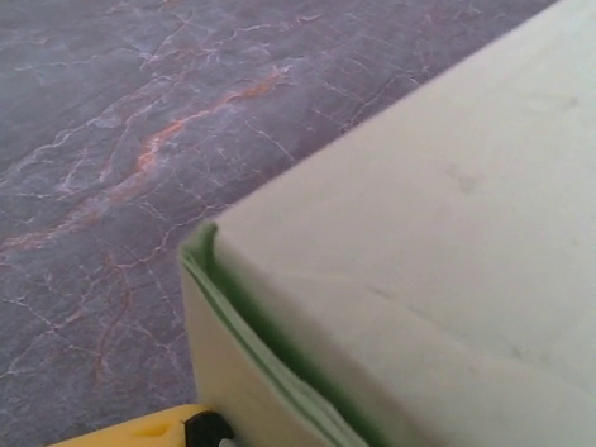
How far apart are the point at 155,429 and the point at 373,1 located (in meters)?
0.266

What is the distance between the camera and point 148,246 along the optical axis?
0.171 m

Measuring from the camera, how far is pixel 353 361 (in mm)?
60

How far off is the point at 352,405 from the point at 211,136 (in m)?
0.163

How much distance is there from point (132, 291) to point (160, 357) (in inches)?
0.99

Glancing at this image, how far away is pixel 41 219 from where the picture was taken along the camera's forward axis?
17.6 cm

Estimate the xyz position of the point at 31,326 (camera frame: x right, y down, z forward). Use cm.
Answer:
(-8.0, 3.1, 15.1)

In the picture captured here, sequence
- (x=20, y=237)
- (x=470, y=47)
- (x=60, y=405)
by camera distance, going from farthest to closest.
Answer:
(x=470, y=47), (x=20, y=237), (x=60, y=405)

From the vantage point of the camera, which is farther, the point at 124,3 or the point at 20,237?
the point at 124,3

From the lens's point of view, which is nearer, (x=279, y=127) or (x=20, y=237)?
(x=20, y=237)

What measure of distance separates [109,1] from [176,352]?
20.5 centimetres

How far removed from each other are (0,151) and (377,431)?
192mm

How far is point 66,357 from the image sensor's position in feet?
0.477

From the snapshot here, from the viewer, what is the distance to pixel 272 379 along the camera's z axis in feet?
0.223

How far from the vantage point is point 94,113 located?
0.212 meters

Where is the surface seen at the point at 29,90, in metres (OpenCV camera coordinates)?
(-0.115, -0.057, 0.219)

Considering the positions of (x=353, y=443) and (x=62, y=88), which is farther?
(x=62, y=88)

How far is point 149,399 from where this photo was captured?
0.455 ft

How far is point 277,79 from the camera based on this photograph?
23.3cm

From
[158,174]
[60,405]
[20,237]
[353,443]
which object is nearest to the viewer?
[353,443]

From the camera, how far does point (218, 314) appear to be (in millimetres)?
73

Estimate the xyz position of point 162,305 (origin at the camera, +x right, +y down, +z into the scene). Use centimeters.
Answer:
(-4.2, 2.6, 15.7)
